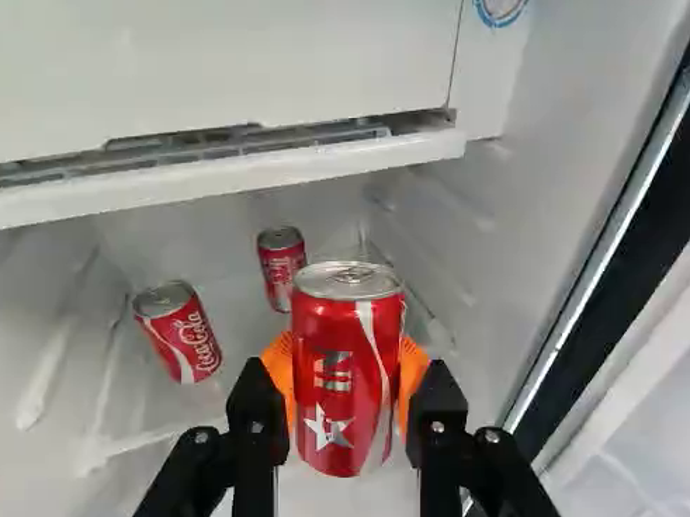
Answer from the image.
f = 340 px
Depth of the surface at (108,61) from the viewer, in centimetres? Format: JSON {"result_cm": 16.2}
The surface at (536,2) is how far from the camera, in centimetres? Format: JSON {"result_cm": 21.5}
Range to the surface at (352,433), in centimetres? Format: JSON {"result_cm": 15.4}
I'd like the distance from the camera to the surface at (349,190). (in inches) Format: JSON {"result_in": 21.4}
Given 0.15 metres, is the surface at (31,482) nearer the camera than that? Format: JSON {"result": false}
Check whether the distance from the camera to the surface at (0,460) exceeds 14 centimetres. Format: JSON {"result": true}
